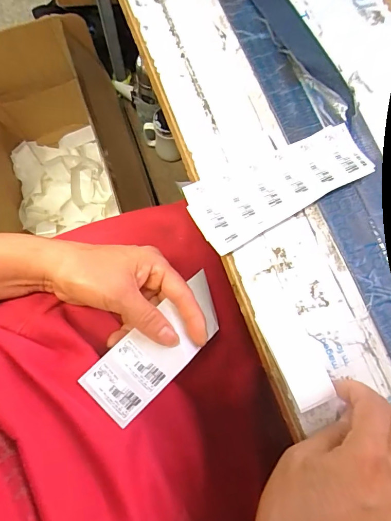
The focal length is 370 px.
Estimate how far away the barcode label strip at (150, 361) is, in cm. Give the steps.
Edges: (97, 404), (210, 291)
True size ≈ 13.3 cm
Size in the image = √((210 − 97)² + (404 − 291)²) = 160 px
Depth = focal length × true size ÷ size in the image = 370 × 13.3 ÷ 160 = 30.8 cm
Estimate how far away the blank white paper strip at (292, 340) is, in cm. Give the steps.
Edges: (255, 283), (315, 407)
True size ≈ 10.8 cm
Size in the image = √((315 − 255)² + (407 − 283)²) = 138 px
Depth = focal length × true size ÷ size in the image = 370 × 10.8 ÷ 138 = 29.0 cm
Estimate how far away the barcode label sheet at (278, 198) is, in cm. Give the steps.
Edges: (196, 225), (351, 137)
True size ≈ 15.5 cm
Size in the image = √((351 − 196)² + (225 − 137)²) = 178 px
Depth = focal length × true size ÷ size in the image = 370 × 15.5 ÷ 178 = 32.2 cm
